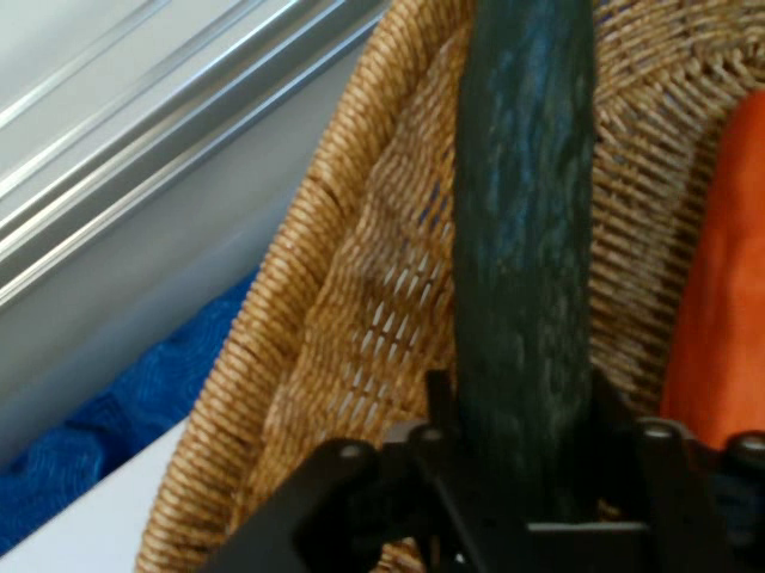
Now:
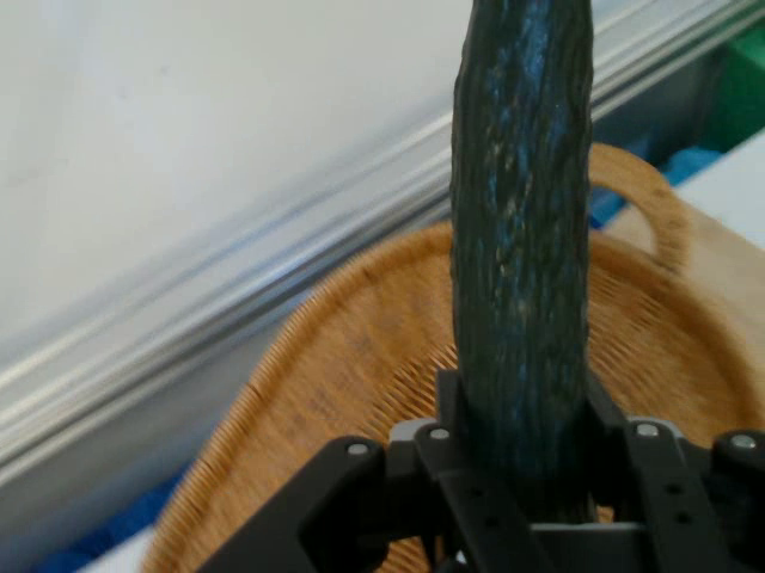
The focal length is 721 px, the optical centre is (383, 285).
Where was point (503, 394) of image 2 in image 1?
moved
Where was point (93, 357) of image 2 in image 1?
[26, 153]
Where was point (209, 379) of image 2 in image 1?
[218, 183]
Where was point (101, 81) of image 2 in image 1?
out of view
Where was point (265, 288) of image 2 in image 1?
[295, 19]
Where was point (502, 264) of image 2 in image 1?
moved
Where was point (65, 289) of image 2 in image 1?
out of view
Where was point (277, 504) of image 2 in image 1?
on the gripper
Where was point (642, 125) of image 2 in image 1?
out of view
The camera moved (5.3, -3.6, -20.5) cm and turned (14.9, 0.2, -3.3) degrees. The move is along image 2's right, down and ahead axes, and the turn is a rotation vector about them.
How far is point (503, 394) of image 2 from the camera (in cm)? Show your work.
In image 1: it moved, so can't triangulate
Depth by eye ≈ 14.7 cm
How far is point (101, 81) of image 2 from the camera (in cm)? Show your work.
In image 1: out of view, so can't triangulate
Depth by eye ≈ 49.3 cm
